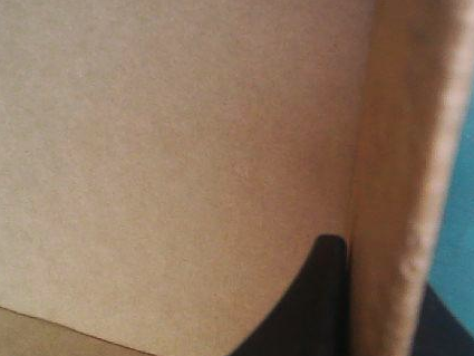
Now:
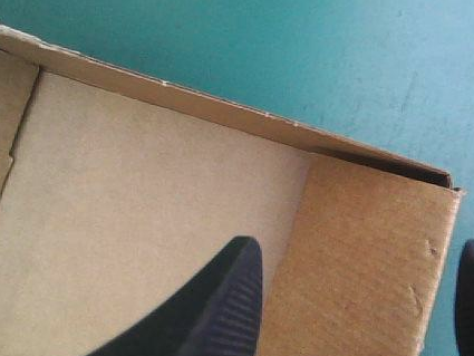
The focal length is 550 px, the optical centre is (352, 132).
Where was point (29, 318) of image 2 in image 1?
out of view
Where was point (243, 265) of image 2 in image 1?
on the gripper
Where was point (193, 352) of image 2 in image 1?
on the gripper
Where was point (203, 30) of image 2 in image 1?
out of view
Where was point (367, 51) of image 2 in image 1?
out of view
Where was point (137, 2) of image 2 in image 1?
out of view
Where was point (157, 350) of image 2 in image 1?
on the gripper
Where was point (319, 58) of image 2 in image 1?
out of view
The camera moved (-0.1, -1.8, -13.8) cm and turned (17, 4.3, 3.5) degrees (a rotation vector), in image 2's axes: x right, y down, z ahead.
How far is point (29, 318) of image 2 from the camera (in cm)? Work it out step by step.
In image 1: out of view, so can't triangulate
Depth by eye ≈ 31.7 cm
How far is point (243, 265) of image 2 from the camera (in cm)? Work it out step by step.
In image 1: it moves with the camera, so can't triangulate
Depth by eye ≈ 10.3 cm
